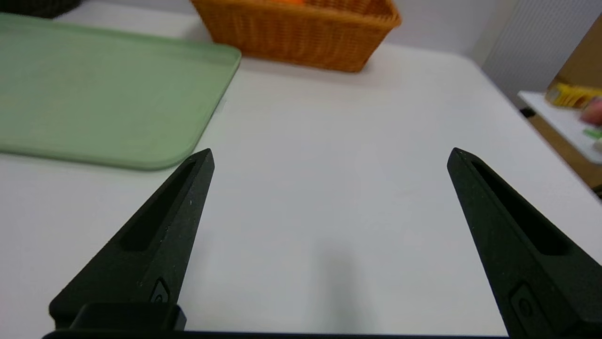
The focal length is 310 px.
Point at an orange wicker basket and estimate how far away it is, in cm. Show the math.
Position in the image: (322, 33)
Edge pixels: (211, 36), (385, 36)
Apparent size = 385 - 211 = 174 px
Physical size ≈ 23.9 cm
Depth = focal length * physical size / apparent size = 310 * 23.9 / 174 = 42.6 cm
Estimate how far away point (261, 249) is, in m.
0.21
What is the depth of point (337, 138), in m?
0.33
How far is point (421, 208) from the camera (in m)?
0.26
